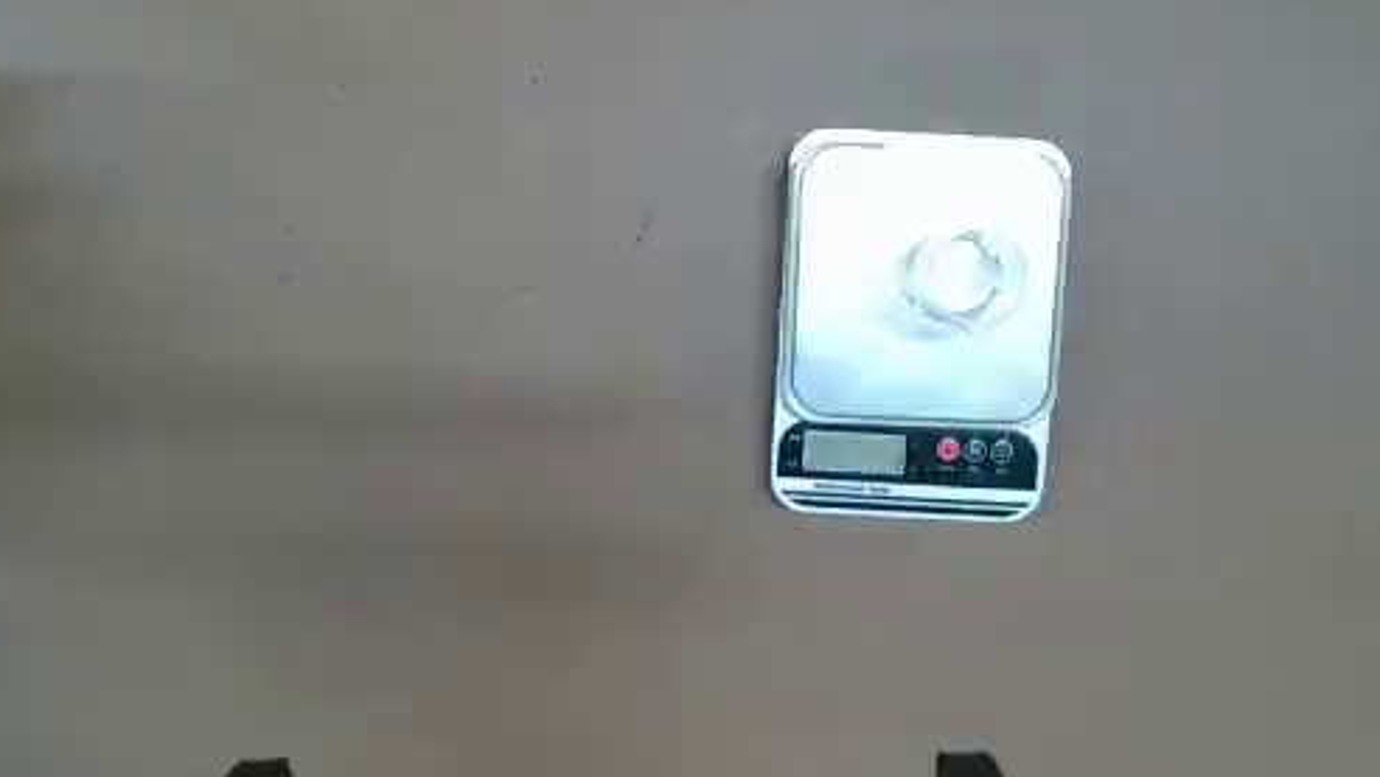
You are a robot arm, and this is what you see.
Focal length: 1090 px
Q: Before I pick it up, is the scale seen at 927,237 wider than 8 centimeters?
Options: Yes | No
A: Yes
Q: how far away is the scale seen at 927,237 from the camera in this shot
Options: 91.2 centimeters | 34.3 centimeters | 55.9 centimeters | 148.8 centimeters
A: 55.9 centimeters
